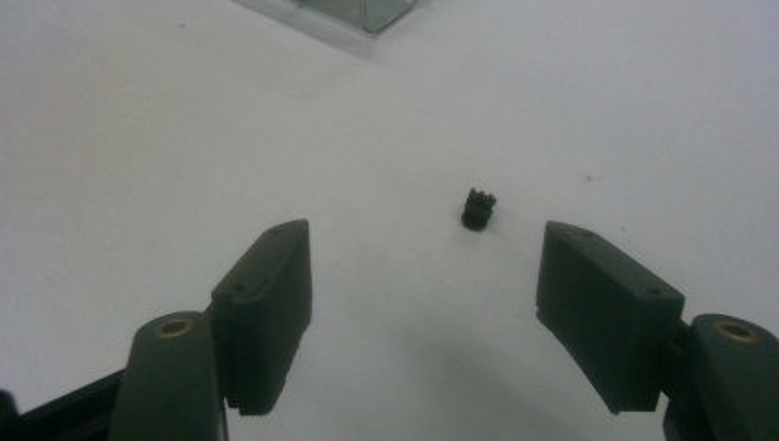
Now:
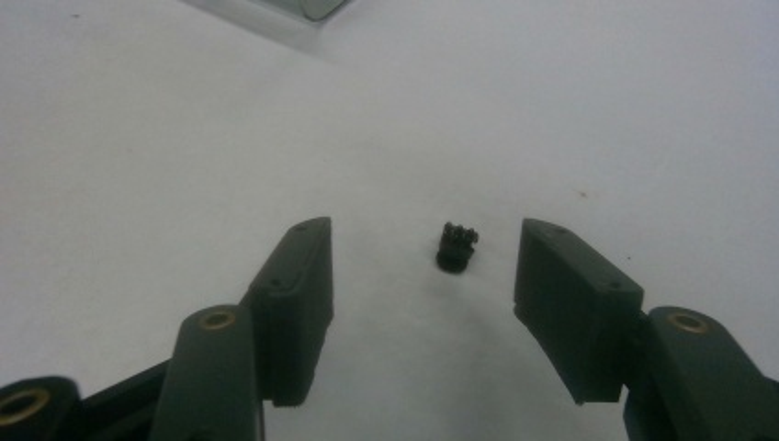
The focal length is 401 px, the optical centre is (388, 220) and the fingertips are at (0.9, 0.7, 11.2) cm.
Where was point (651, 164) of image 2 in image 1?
[653, 157]
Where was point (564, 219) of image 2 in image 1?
[571, 199]
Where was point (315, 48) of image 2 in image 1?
[371, 56]
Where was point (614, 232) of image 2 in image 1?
[614, 209]
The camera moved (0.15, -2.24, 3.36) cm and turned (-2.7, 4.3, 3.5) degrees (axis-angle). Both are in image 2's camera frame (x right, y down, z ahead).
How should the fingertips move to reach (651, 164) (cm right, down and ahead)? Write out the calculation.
In image 1: (653, 157)
Lens distortion: small
With the camera's turn undone = (653, 157) rotated by (2.7, -4.3, -3.5) degrees = (609, 126)
Parallax in x = 609 - 651 = -42 px
Pixels from centre = 609 - 388 = 221 px
Depth = (focal length · move right - pixels from centre · move ahead) / parallax = (401 · 0.15 - 221 · 3.36) / (-42) = (60.15 - 742.56) / (-42) = -682.41 / (-42) = 16.2 cm
Right of the camera = (x - centre x) · depth / focal length = (651 - 388) · 16.2 / 401 = 10.6 cm
Down from the camera = (y - centre y) · depth / focal length = (164 - 220) · 16.2 / 401 = -2.3 cm
Offset = (right, down, depth) - fingertips = (10.6, -2.3, 16.2) - (0.9, 0.7, 11.2) = (9.7, -3.0, 5.0) cm
If I closed now, would that point be between the fingertips? no
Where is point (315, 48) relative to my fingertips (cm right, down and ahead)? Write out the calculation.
In image 1: (371, 56)
Lens distortion: small
With the camera's turn undone = (371, 56) rotated by (2.7, -4.3, -3.5) degrees = (329, 35)
Parallax in x = 329 - 315 = 14 px
Pixels from centre = 329 - 388 = -59 px
Depth = (focal length · move right - pixels from centre · move ahead) / parallax = (401 · 0.15 - (-59) · 3.36) / 14 = (60.15 - (-198.24)) / 14 = 258.39 / 14 = 18.5 cm
Right of the camera = (x - centre x) · depth / focal length = (315 - 388) · 18.5 / 401 = -3.4 cm
Down from the camera = (y - centre y) · depth / focal length = (48 - 220) · 18.5 / 401 = -7.9 cm
Offset = (right, down, depth) - fingertips = (-3.4, -7.9, 18.5) - (0.9, 0.7, 11.2) = (-4.3, -8.6, 7.3) cm
If I closed now, would that point be between the fingertips? no
